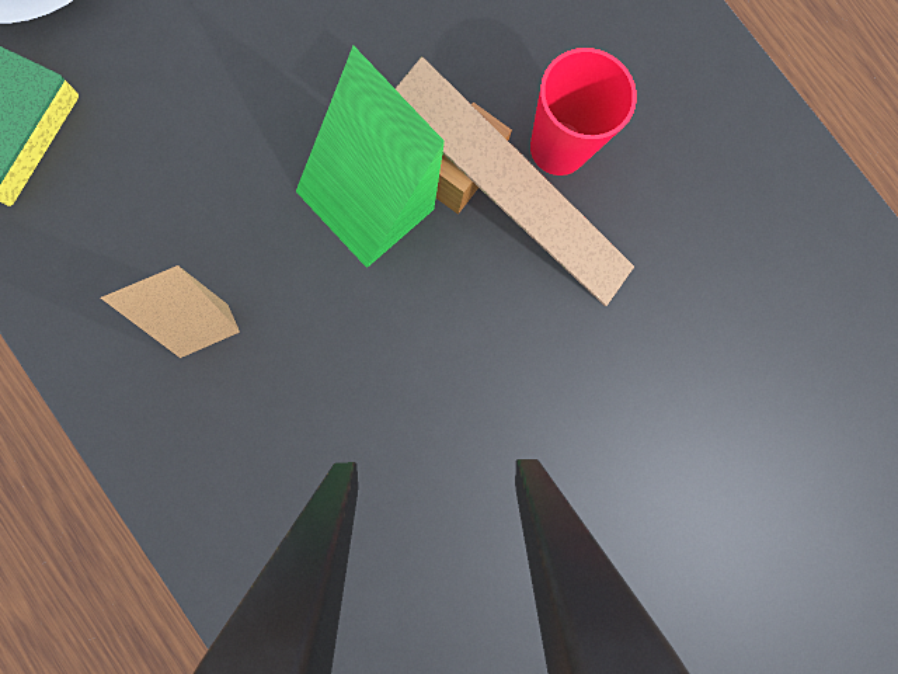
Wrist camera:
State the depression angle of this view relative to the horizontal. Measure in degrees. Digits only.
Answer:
80
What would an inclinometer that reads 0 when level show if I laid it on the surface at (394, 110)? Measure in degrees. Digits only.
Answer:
60
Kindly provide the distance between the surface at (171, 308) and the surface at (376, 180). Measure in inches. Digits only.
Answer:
6.4
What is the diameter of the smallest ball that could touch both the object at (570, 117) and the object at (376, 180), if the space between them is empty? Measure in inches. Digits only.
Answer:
3.3
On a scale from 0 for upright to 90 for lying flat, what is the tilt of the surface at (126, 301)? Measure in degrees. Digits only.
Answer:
11
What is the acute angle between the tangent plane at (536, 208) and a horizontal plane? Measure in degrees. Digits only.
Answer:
20
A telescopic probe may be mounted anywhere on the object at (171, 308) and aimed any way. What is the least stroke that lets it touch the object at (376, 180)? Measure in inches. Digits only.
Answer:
3.9
